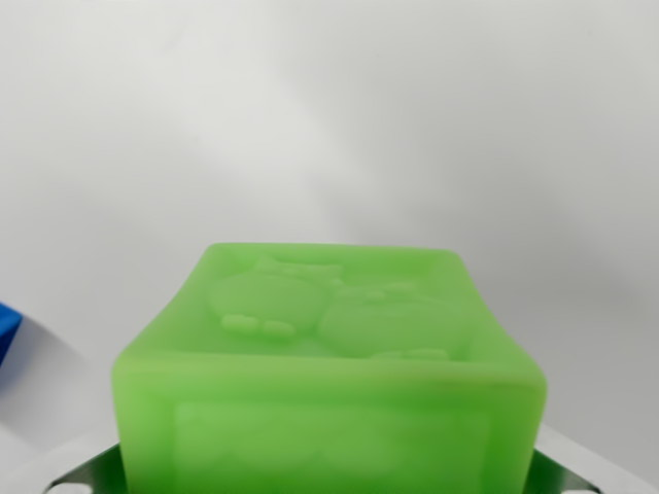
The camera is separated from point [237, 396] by 3 inches.
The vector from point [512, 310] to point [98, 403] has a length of 7 inches.
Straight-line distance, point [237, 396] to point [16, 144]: 7 inches.
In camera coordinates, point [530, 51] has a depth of 8 inches.
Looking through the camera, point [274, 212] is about 8 inches away.
